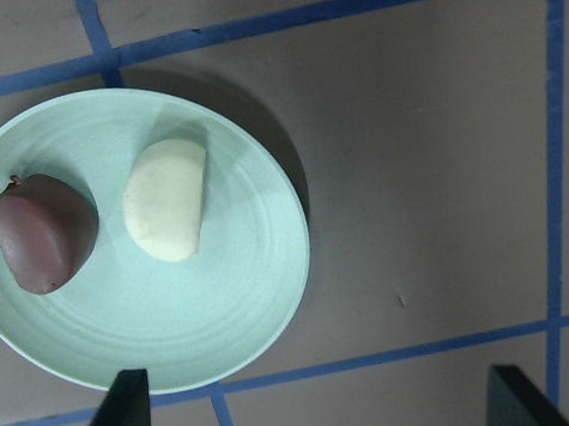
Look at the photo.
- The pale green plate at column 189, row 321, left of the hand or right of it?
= left
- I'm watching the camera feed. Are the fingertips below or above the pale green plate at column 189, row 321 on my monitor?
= below
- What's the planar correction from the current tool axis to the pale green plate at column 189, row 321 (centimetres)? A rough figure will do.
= 7 left / 5 down
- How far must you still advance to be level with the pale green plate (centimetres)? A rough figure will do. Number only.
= 19
